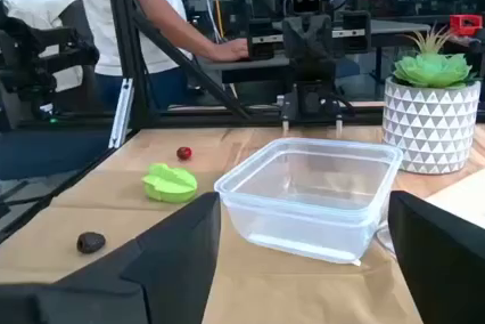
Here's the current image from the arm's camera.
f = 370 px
From the tips of the fingers, how far forward along the approach axis is the empty tupperware? Round it. Don't use digits.
thirty-four centimetres
